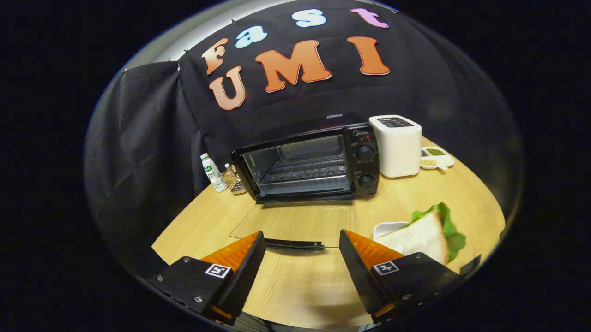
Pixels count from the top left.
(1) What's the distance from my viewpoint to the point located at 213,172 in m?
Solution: about 0.503m
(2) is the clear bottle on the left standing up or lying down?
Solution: standing upright
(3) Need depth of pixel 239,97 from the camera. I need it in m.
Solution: about 0.689m
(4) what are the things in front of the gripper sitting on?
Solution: They're on a light wood-coloured table.
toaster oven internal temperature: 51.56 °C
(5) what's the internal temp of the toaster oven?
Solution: 51.56 °C
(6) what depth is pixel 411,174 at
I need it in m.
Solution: about 0.334m
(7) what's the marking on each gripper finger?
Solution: Each has a small black and white square marker, like a fiducial tag.
